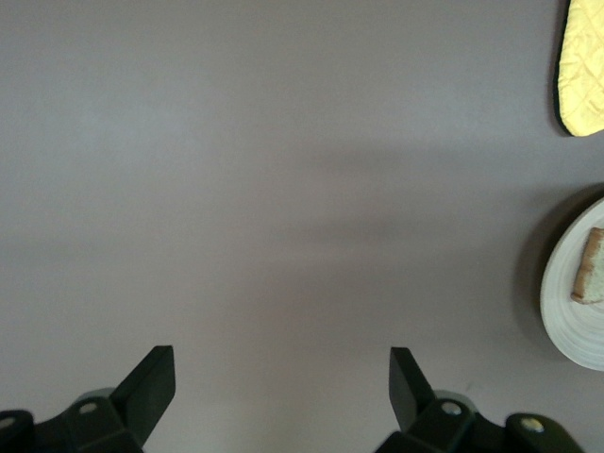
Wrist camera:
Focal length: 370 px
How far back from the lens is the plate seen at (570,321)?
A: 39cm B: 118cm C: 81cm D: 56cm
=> D
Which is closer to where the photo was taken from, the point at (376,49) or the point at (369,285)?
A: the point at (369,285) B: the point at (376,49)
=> B
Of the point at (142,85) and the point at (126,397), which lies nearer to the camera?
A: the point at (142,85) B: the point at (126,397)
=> B
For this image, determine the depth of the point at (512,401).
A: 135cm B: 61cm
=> B
